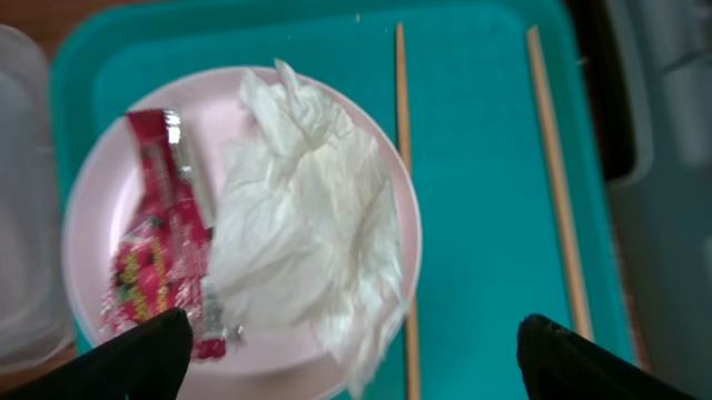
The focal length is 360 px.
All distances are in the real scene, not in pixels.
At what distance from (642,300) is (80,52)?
36.3 cm

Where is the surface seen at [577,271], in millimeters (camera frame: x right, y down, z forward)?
(136, 44, 222)

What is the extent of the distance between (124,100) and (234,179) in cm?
9.1

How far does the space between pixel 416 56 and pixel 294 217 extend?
0.127 metres

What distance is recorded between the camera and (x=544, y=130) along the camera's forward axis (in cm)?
22.7

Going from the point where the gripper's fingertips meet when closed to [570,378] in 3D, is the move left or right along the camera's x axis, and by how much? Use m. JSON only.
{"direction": "right", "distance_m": 0.045}

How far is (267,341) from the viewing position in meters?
0.207

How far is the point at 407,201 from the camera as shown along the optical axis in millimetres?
198

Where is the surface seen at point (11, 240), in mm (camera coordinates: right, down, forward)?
(-197, 22, 203)

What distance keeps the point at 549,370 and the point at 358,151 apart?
14.6cm

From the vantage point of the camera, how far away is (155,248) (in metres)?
0.183

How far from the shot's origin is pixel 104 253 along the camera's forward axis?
0.192 m

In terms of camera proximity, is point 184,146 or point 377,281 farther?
point 377,281

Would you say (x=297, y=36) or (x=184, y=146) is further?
(x=297, y=36)

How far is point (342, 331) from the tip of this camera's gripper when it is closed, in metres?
0.121

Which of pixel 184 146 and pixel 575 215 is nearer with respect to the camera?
pixel 184 146

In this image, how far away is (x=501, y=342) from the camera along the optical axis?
0.220 metres

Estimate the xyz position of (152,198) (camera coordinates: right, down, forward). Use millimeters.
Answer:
(-103, -2, 180)

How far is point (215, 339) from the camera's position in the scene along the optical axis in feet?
0.647

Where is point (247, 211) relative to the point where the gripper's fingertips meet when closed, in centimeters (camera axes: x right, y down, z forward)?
(-5.7, -2.8, 9.5)

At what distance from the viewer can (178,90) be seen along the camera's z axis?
19.4 centimetres

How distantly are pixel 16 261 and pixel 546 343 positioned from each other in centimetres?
26.6

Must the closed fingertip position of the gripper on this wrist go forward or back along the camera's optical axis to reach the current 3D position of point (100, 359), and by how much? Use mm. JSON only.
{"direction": "back", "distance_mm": 30}

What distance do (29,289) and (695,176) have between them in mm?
362

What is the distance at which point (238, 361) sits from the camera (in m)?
0.205
